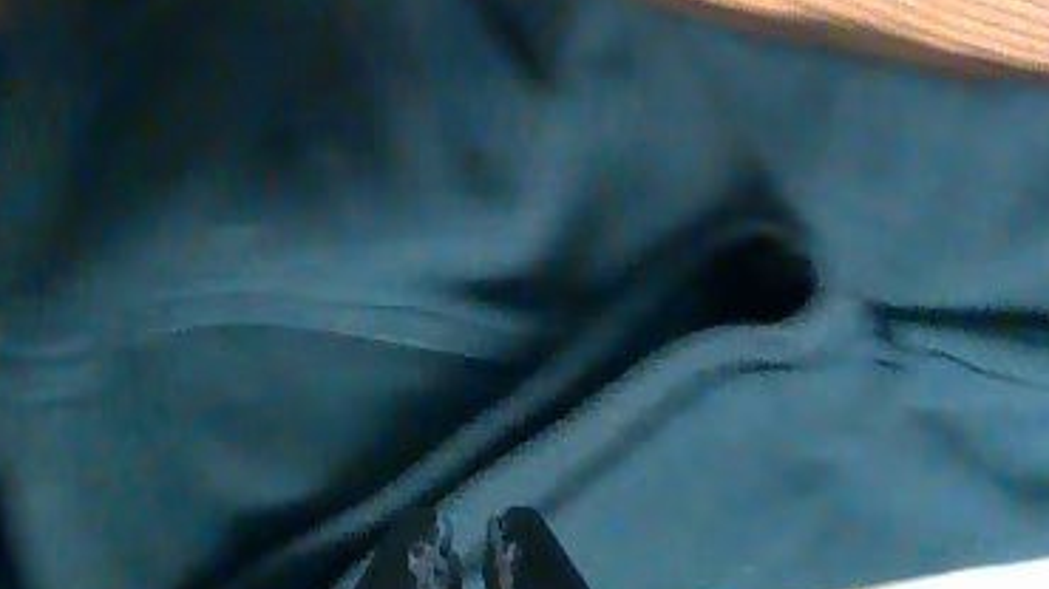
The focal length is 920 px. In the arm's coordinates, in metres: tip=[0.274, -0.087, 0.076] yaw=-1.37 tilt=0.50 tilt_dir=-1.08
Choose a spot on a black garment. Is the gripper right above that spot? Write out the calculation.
Black garment: at (347, 239)
Spot straight below the gripper: (267, 304)
Gap right in the image ~ 0.013 m
Gap up in the image ~ 0.012 m
Image right, in the arm's axes = (cos(yaw), sin(yaw)) = (cos(-1.37), sin(-1.37)) = (0.199, -0.980)
Image up, in the arm's axes = (-sin(yaw), cos(yaw)) = (0.980, 0.199)
Move = gap right * image right + gap up * image up = 0.013 * (0.199, -0.980) + 0.012 * (0.980, 0.199) = (0.014, -0.010) m
New position = tip + move = (0.274, -0.087) + (0.014, -0.010) = (0.288, -0.097) m
Distance to move = sqrt(0.014**2 + (-0.010)**2) = 0.017 m
Lined up (within 0.02 m)? 0.017 < 0.02, so yes
